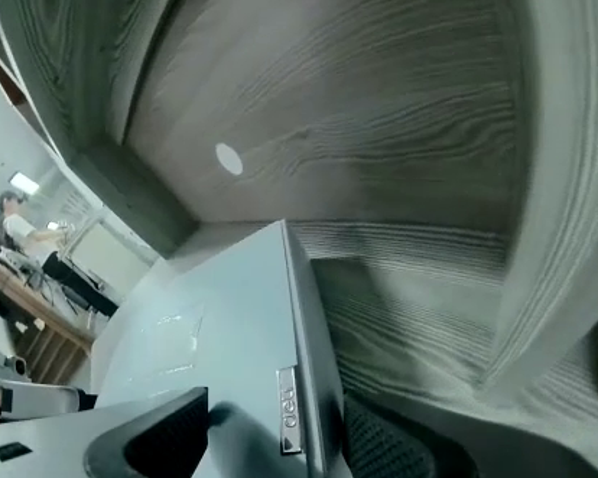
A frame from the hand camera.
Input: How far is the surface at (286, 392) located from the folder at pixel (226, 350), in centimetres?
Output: 4
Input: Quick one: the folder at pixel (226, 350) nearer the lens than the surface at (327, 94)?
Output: Yep
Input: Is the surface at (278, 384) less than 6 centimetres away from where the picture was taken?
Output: Nope
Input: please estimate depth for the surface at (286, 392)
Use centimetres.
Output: 8
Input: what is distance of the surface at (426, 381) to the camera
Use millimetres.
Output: 103
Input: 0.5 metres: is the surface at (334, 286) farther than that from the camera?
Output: Nope
